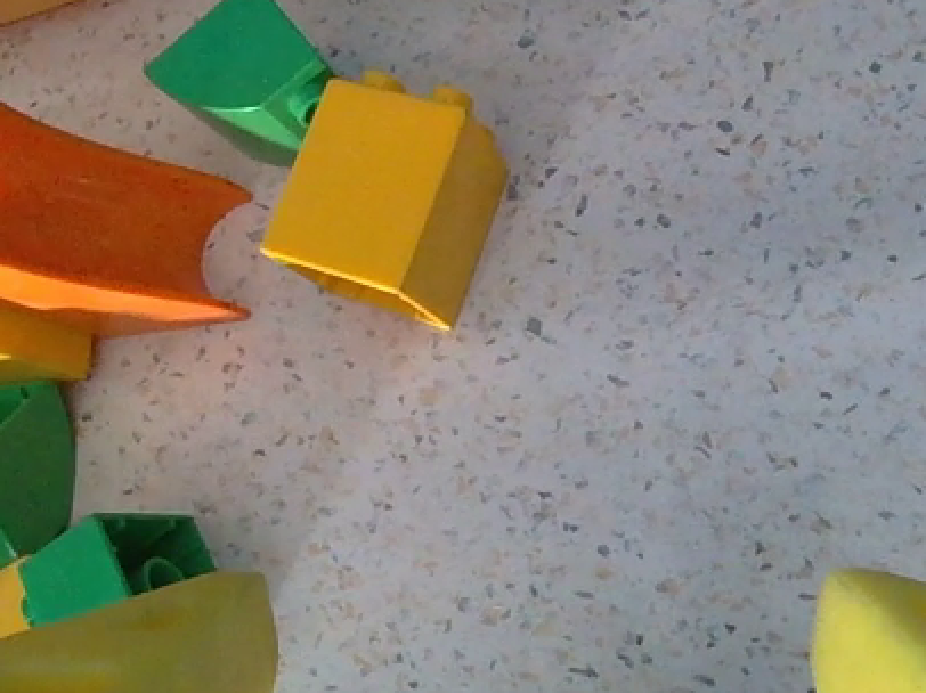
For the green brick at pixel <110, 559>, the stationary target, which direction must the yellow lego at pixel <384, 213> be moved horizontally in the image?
Left.
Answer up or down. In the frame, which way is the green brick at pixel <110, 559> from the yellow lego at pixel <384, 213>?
Down.
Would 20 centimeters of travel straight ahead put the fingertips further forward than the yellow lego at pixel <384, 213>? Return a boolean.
True
